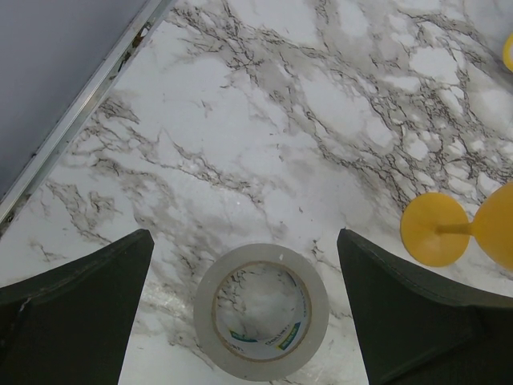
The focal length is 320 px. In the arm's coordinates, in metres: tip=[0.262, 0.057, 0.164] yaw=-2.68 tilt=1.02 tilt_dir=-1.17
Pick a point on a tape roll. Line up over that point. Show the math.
Tape roll: at (271, 358)
Going straight down, the gripper lands at: (235, 238)
Error right in the image ≈ 0.028 m
Error up in the image ≈ -0.096 m
Image right, in the arm's axes = (cos(yaw), sin(yaw)) = (cos(-2.68), sin(-2.68)) = (-0.895, -0.445)
Image up, in the arm's axes = (-sin(yaw), cos(yaw)) = (0.445, -0.895)
Move = error right × image right + error up × image up = 0.028 × (-0.895, -0.445) + (-0.096) × (0.445, -0.895) = (-0.068, 0.073) m
Goal = tip + move = (0.262, 0.057) + (-0.068, 0.073) = (0.194, 0.130) m
Distance to move = √((-0.068)² + 0.073²) = 0.100 m
Lined up to begin with (within 0.02 m)? 0.100 ≥ 0.02, so no
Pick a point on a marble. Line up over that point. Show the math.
Marble: at (285, 122)
Going straight down, the gripper lands at: (235, 238)
Error right in the image ≈ 0.049 m
Error up in the image ≈ 0.115 m
Image right, in the arm's axes = (cos(yaw), sin(yaw)) = (cos(-2.68), sin(-2.68)) = (-0.895, -0.445)
Image up, in the arm's axes = (-sin(yaw), cos(yaw)) = (0.445, -0.895)
Move = error right × image right + error up × image up = 0.049 × (-0.895, -0.445) + 0.115 × (0.445, -0.895) = (0.007, -0.125) m
Goal = tip + move = (0.262, 0.057) + (0.007, -0.125) = (0.269, -0.068) m
Distance to move = √(0.007² + (-0.125)²) = 0.125 m
Lined up to begin with (within 0.02 m)? 0.125 ≥ 0.02, so no
